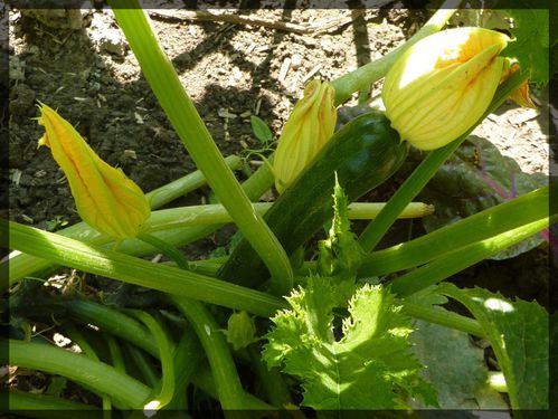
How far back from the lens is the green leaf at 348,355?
The depth is 0.648 metres.

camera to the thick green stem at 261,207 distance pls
The depth is 0.852 metres.

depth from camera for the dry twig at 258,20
1.110 metres, roughly.

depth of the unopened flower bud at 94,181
0.681 metres, roughly.

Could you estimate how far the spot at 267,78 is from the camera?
Close to 1.077 metres.

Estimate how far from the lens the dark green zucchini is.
0.773 metres, roughly.

